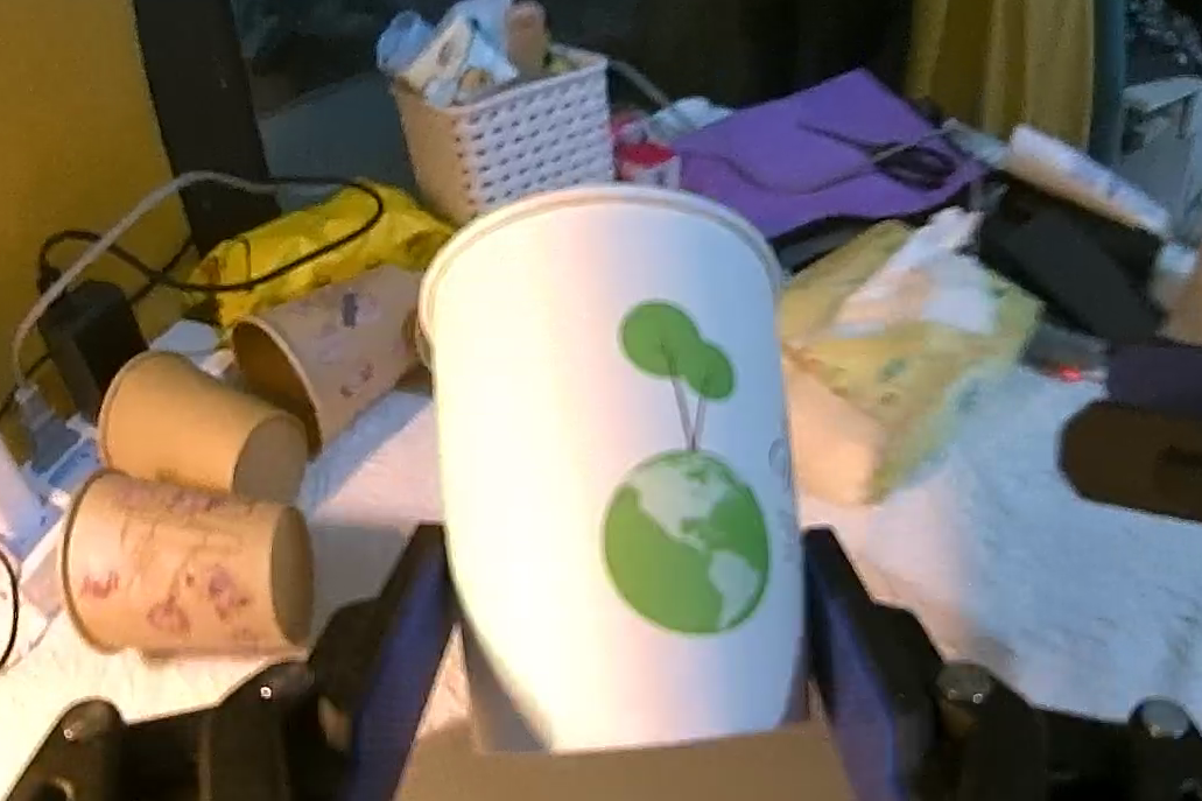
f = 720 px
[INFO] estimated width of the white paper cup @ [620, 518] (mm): 54
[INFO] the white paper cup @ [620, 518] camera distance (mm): 93
